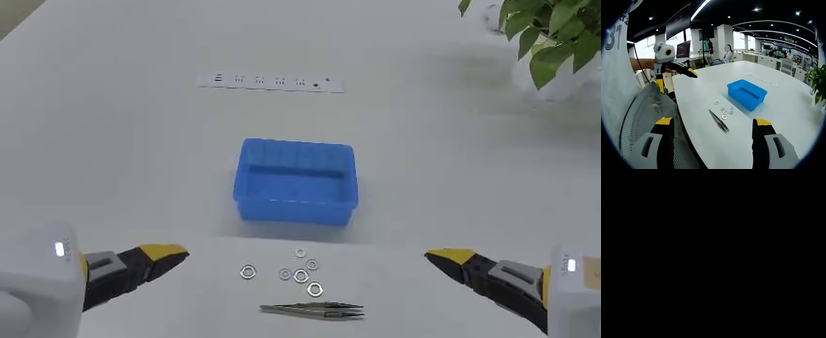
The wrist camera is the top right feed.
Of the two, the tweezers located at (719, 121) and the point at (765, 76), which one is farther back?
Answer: My answer is the point at (765, 76).
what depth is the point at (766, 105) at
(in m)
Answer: Its depth is about 0.270 metres.
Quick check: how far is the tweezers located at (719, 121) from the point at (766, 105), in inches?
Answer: Around 8.9 inches, point to point.
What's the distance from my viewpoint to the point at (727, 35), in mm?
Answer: Estimated at 3570 millimetres.
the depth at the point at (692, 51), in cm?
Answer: About 386.6 centimetres.
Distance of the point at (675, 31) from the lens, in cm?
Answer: 65.8 centimetres or so.
